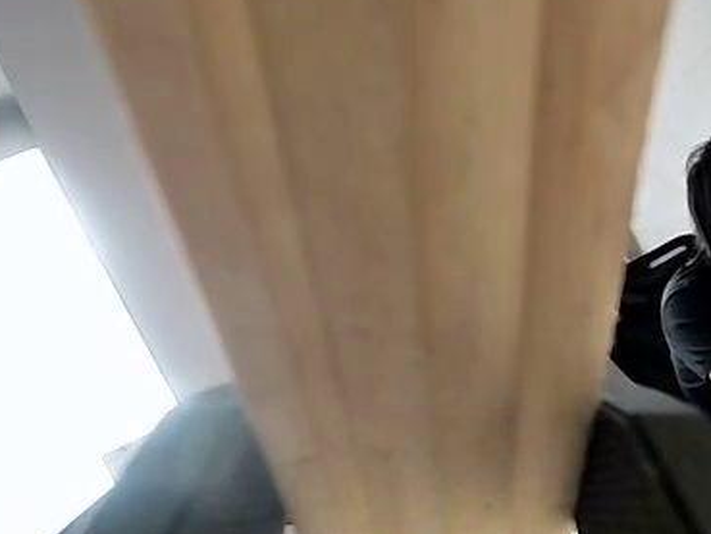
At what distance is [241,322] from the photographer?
6.2 cm

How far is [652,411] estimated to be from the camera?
0.068m

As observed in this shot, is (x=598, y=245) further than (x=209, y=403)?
No

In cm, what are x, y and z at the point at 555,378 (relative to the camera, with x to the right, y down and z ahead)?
(2.3, 1.3, 6.5)

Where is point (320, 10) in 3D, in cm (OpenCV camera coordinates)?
(-0.2, -1.9, 5.0)

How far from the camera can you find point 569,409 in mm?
68

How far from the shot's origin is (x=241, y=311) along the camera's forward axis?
0.203ft

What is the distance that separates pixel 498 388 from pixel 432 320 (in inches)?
0.49

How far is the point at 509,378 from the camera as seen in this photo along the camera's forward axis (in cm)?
6.5

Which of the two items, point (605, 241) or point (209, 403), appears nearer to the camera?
point (605, 241)

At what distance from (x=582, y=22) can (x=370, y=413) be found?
0.145ft

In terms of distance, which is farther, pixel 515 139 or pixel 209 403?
pixel 209 403

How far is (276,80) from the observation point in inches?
2.06

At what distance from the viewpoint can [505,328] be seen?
0.204 feet

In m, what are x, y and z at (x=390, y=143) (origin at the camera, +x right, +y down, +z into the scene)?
(0.003, -0.011, 0.054)

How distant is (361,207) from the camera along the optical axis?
57 mm

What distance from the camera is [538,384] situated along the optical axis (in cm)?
6.5

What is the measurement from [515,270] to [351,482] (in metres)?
0.036

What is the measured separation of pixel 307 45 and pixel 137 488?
0.049 metres

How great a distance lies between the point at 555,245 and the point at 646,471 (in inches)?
1.08
